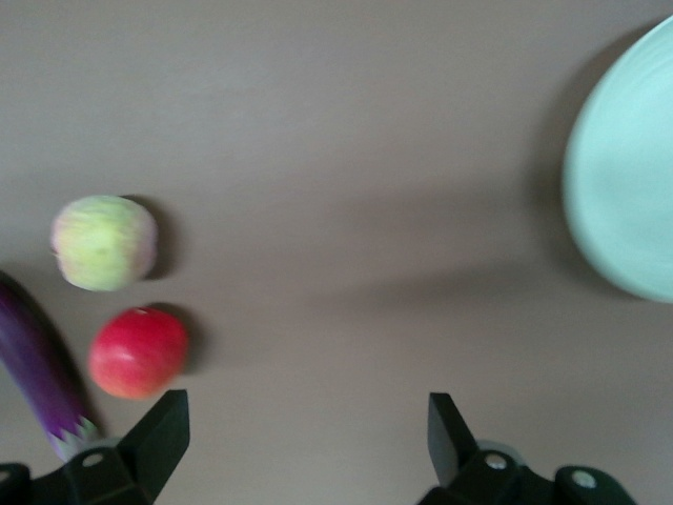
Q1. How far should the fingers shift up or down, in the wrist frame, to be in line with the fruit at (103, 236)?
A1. Up 2.2 in.

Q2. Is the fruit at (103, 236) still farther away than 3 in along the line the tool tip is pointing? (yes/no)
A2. Yes.

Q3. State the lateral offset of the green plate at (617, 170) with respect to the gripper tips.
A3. Right 9.2 in.

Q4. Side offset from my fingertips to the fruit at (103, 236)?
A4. Left 6.5 in.

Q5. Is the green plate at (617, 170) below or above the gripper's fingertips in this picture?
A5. Above.

